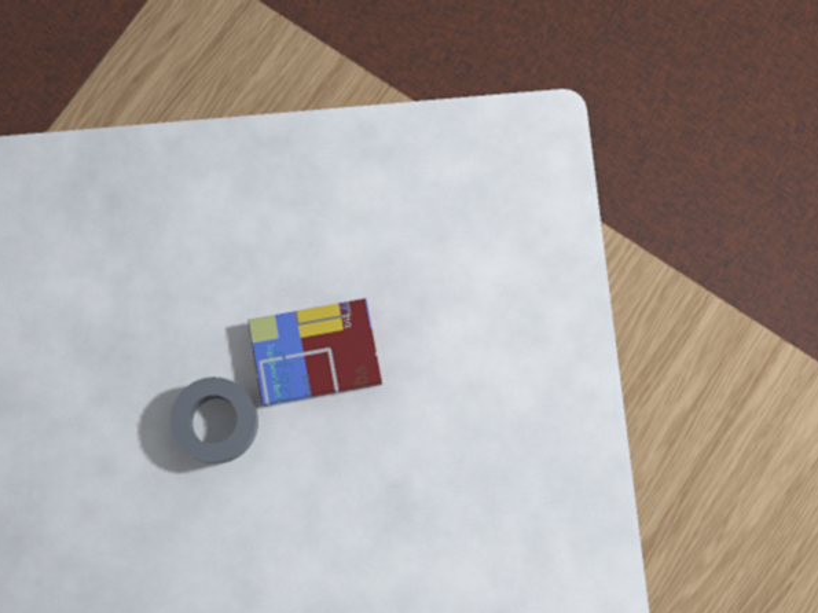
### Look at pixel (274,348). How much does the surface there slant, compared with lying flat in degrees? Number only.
0

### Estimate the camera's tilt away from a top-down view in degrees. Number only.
12

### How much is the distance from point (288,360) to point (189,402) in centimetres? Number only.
7.0

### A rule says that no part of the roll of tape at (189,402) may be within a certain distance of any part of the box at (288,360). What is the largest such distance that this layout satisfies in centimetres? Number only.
0.5

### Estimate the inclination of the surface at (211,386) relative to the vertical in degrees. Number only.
90

